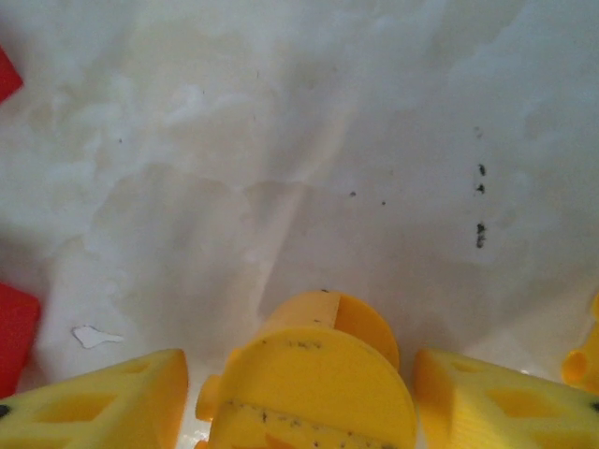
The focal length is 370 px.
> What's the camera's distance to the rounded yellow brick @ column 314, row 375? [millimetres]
67
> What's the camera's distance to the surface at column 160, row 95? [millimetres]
102
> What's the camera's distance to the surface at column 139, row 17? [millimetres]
102
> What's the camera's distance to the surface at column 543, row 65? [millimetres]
87
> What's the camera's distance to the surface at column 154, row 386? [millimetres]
73
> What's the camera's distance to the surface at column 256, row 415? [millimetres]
69
